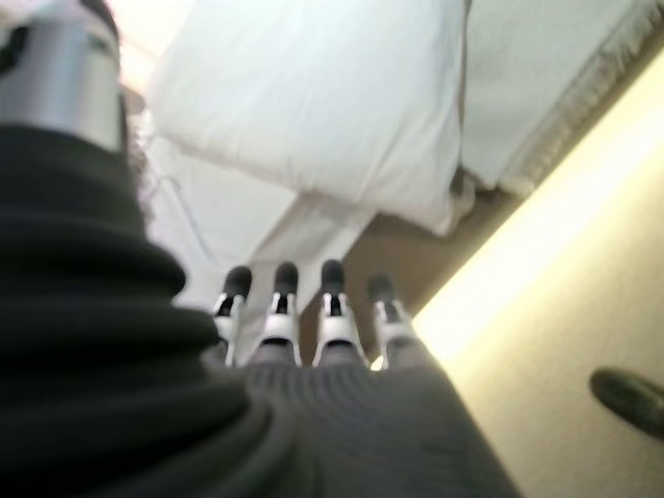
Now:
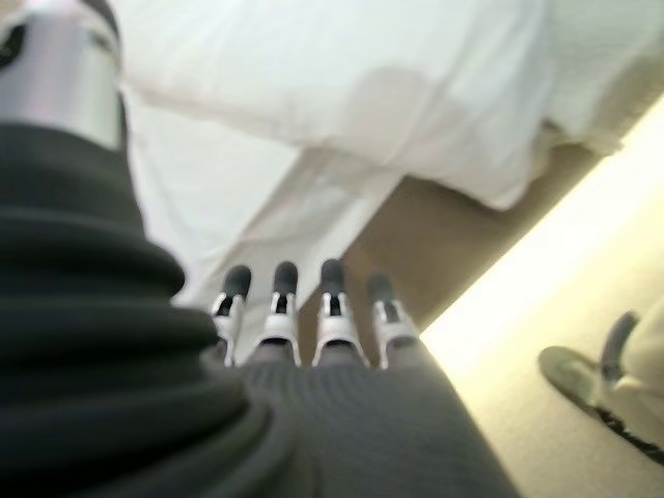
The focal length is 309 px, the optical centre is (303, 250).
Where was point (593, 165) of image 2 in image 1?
[515, 205]
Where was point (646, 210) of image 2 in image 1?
[583, 239]
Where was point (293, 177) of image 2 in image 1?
[292, 212]
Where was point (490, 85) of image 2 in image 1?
[418, 151]
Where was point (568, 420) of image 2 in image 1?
[528, 422]
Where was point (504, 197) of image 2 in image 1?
[440, 226]
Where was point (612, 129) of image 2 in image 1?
[525, 177]
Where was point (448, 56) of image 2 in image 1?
[390, 132]
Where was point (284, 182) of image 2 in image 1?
[286, 215]
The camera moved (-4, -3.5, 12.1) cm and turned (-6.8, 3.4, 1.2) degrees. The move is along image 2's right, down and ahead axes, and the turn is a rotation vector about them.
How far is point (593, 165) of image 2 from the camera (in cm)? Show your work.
In image 1: (515, 205)
Lens distortion: small
Without the rotation = (515, 205) rotated by (6.8, -3.4, -1.2) degrees = (493, 165)
Parallax in x = 493 - 593 = -100 px
Pixels from centre = 493 - 303 = 190 px
Depth = (focal length · move right - pixels from centre · move ahead) / parallax = (309 · (-4) - 190 · 12.1) / (-100) = (-1236 - 2299) / (-100) = -3535 / (-100) = 35.4 cm
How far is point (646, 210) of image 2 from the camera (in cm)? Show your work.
In image 1: (583, 239)
Lens distortion: too large to triangulate
Depth ≈ 42.5 cm
